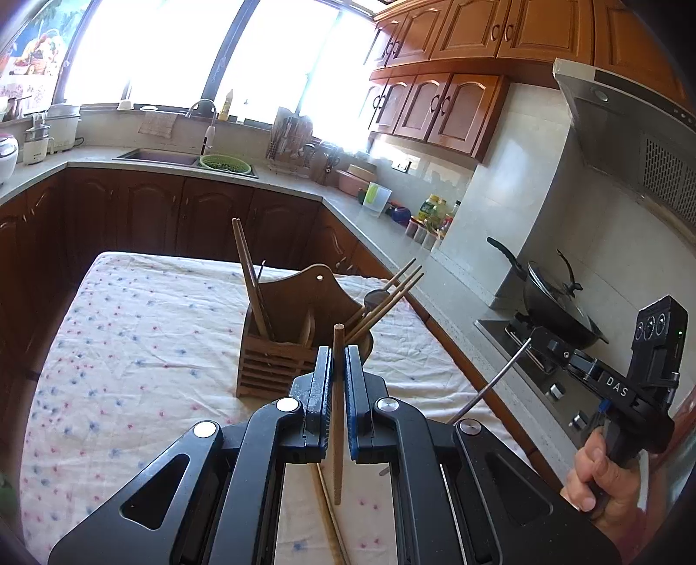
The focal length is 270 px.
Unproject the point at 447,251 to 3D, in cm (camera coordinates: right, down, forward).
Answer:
(46.5, -14.0, 103.9)

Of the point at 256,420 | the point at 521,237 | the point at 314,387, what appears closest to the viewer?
the point at 256,420

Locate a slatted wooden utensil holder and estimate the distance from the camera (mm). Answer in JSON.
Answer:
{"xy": [278, 360], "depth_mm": 296}

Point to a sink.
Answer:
(156, 157)

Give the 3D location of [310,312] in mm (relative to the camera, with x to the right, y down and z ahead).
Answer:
(-29, 33, 319)

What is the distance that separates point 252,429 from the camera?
60mm

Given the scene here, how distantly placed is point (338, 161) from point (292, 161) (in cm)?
30.3

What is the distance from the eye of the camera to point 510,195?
773 millimetres

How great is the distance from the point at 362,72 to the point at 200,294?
1.979 m

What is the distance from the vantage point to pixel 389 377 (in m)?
0.462

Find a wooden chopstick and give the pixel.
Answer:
(337, 417)

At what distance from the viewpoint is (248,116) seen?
153.1cm

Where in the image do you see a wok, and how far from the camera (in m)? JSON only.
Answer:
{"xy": [552, 300], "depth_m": 0.514}

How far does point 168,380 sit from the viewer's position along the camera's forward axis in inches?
11.61

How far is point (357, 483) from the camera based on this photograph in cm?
26.8

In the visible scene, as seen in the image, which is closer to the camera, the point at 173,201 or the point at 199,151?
the point at 173,201

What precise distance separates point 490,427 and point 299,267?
1.309m

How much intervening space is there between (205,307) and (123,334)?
0.533 feet

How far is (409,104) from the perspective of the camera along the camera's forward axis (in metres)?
1.189

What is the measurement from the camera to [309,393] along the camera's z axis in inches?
3.22

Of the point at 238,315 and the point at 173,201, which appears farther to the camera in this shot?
the point at 173,201

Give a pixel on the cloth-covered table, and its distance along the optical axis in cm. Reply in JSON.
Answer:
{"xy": [130, 330], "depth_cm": 32.6}
